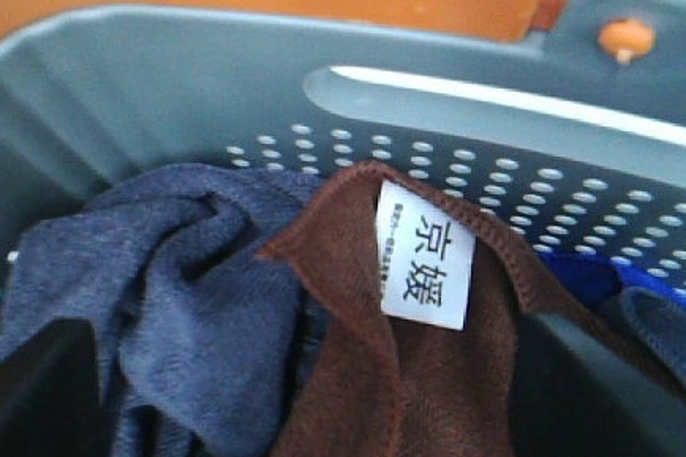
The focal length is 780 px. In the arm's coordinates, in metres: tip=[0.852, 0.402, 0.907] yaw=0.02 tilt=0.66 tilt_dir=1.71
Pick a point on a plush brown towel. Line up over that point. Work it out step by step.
Plush brown towel: at (432, 432)
Where the gripper would land: (323, 385)
Gap right in the image ≈ 0.028 m
Gap up in the image ≈ -0.011 m
Image right, in the arm's axes = (cos(yaw), sin(yaw)) = (cos(0.02), sin(0.02)) = (1.000, 0.020)
Image up, in the arm's axes = (-sin(yaw), cos(yaw)) = (-0.020, 1.000)
Move = gap right · image right + gap up · image up = 0.028 · (1.000, 0.020) + (-0.011) · (-0.020, 1.000) = (0.028, -0.010) m
Goal = tip + move = (0.852, 0.402) + (0.028, -0.010) = (0.880, 0.392) m
Distance to move = √(0.028² + (-0.010)²) = 0.030 m
Lined up before the move (within 0.02 m)? 0.030 ≥ 0.02, so no
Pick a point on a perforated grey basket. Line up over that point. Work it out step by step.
Perforated grey basket: at (163, 92)
Where the gripper would land: (323, 385)
Gap right in the image ≈ -0.037 m
Gap up in the image ≈ 0.067 m
Image right, in the arm's axes = (cos(yaw), sin(yaw)) = (cos(0.02), sin(0.02)) = (1.000, 0.020)
Image up, in the arm's axes = (-sin(yaw), cos(yaw)) = (-0.020, 1.000)
Move = gap right · image right + gap up · image up = -0.037 · (1.000, 0.020) + 0.067 · (-0.020, 1.000) = (-0.038, 0.066) m
Goal = tip + move = (0.852, 0.402) + (-0.038, 0.066) = (0.814, 0.468) m
Distance to move = √((-0.038)² + 0.066²) = 0.076 m
Lined up before the move (within 0.02 m)? 0.076 ≥ 0.02, so no
